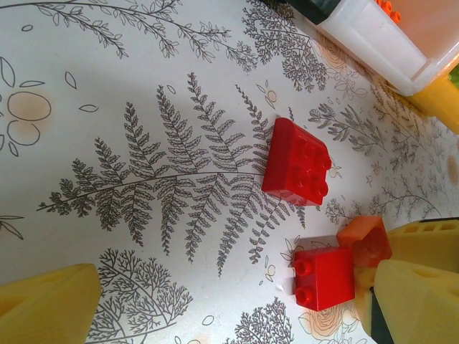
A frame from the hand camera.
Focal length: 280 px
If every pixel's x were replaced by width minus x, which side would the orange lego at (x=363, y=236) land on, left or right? Left.
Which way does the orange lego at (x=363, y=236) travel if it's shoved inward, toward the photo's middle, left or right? Left.
